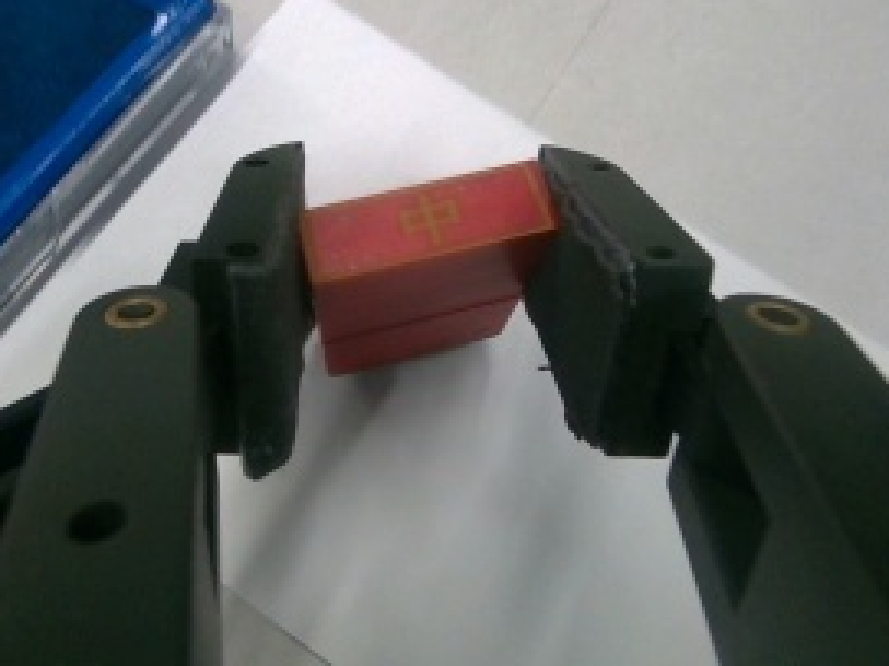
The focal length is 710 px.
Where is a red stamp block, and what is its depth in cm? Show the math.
Pixel: (428, 260)
Edge pixels: (314, 294), (547, 241)
Size in pixels = sqrt((547 - 314)^2 + (294 - 241)^2) = 239 px
Actual size ≈ 2.9 cm
Distance from the camera = focal length * actual size / size in pixels = 710 * 2.9 / 239 = 8.6 cm
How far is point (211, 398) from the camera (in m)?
0.074
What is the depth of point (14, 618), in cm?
4.4
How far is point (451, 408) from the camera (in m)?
0.129
